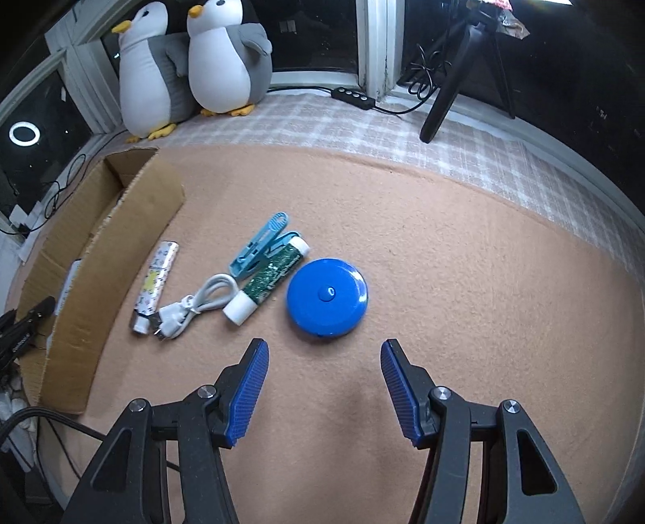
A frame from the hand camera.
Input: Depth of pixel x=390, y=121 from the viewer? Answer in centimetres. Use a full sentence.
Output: The estimated depth of pixel x=390, y=121 from the camera is 25.2 cm.
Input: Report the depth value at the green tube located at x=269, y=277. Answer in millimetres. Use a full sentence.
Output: The camera is separated from the green tube located at x=269, y=277 by 157 mm.
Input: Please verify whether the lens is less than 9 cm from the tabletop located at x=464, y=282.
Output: No
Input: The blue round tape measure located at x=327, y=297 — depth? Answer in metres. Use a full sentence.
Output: From where the picture was taken, the blue round tape measure located at x=327, y=297 is about 0.148 m away.
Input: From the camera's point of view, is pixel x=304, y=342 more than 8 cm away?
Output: Yes
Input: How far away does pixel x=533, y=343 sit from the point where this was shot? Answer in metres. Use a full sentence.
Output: Along the camera's viewing axis, pixel x=533, y=343 is 0.133 m out.
